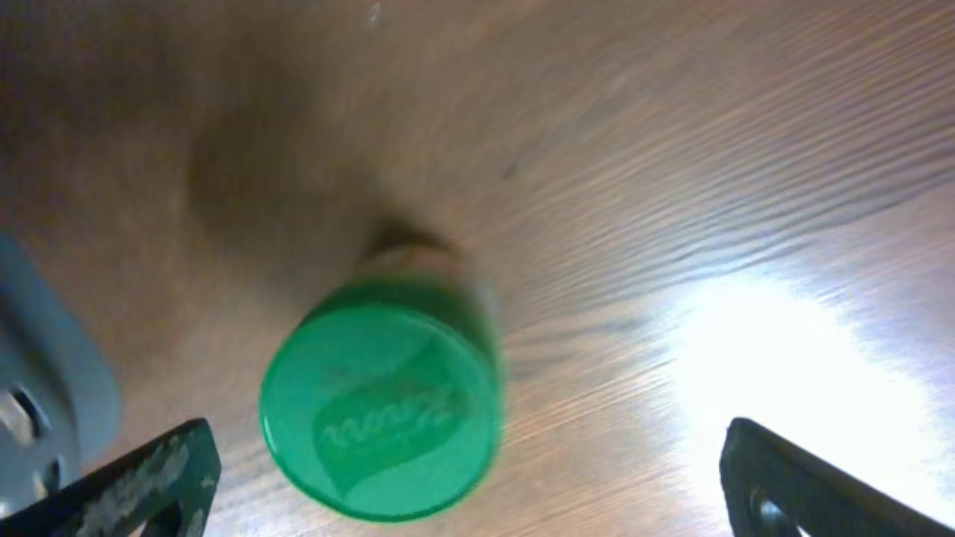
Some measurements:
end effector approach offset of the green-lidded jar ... 3 cm
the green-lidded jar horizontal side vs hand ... Left
